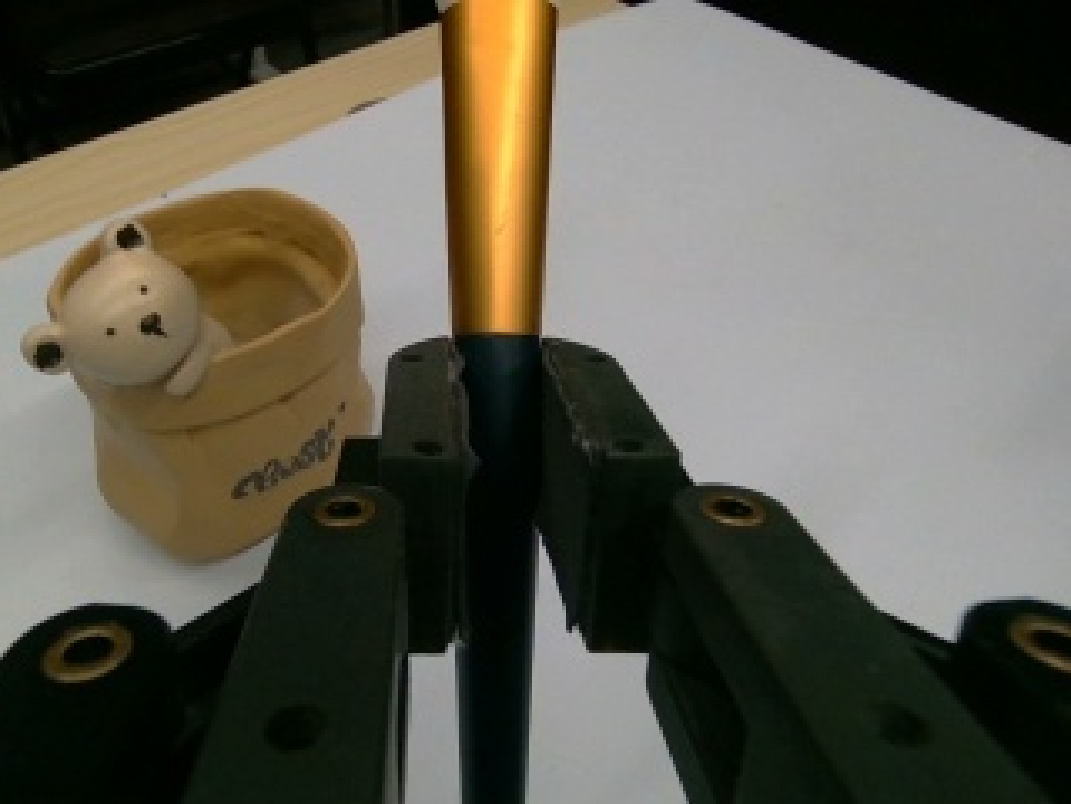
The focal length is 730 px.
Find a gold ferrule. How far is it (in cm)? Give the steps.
Pixel: (503, 209)
Opposite edges: (446, 167), (547, 167)
Apparent size = 547 − 446 = 101 px
True size ≈ 1.2 cm
Distance = focal length × true size ÷ apparent size = 730 × 1.2 ÷ 101 = 8.7 cm
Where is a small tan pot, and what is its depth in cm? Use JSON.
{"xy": [215, 453], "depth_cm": 18.1}
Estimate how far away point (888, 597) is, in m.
0.216
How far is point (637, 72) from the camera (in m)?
0.428
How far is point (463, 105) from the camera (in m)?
0.087
